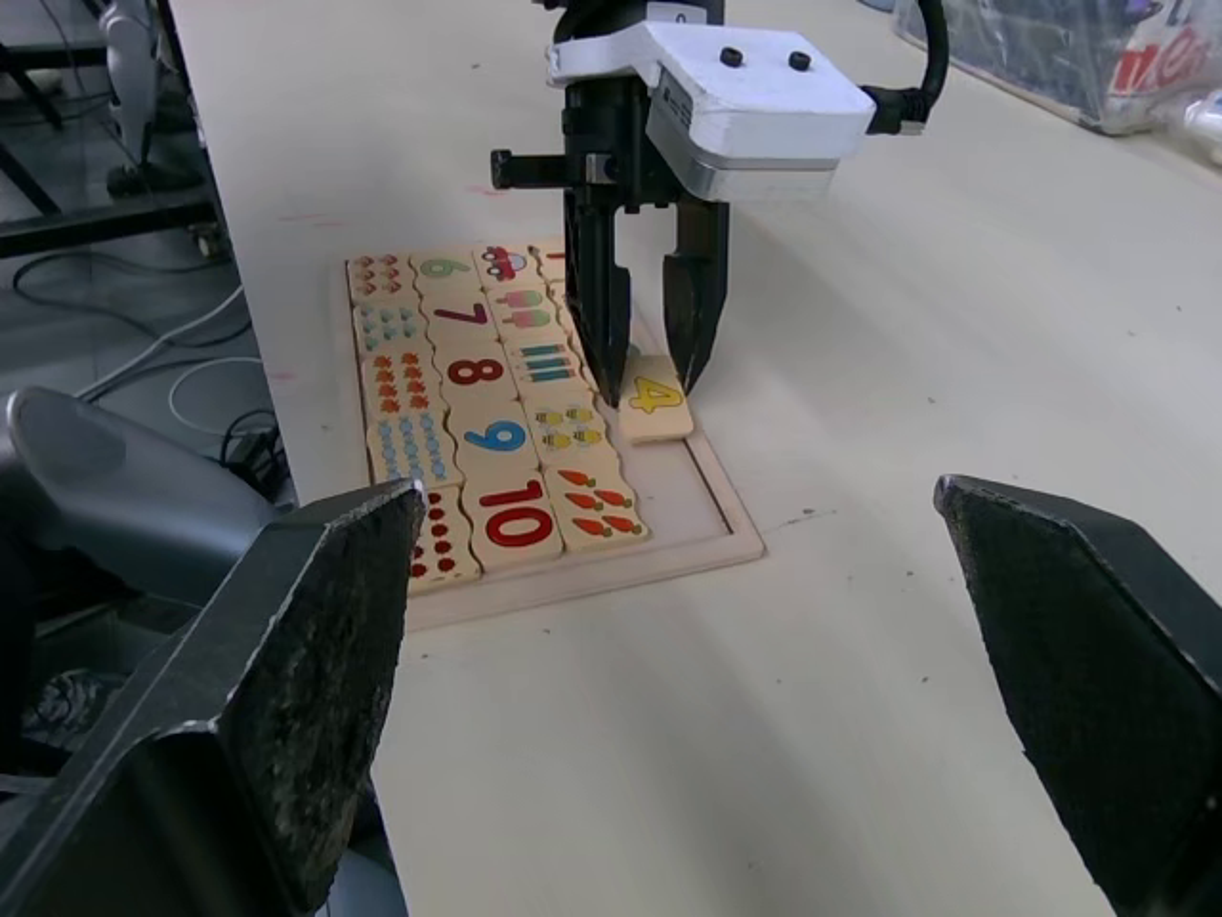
[request] Could you estimate the x, y, z coordinates of the small wooden tile relative to the camera? I'd like them in centimetres, and the axes are x right, y down, z forward.
[reply] (-3.3, 1.9, 24.1)
